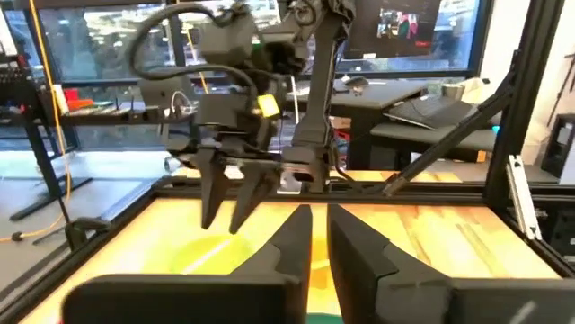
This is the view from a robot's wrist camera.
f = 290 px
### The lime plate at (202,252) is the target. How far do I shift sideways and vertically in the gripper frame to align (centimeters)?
15.7 centimeters to the left, then 24.5 centimeters down.

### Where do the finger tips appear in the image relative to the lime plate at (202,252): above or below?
Above.

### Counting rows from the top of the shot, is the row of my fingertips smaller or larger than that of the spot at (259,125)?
Larger.

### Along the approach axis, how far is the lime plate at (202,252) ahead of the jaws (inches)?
Approximately 12.0 inches.

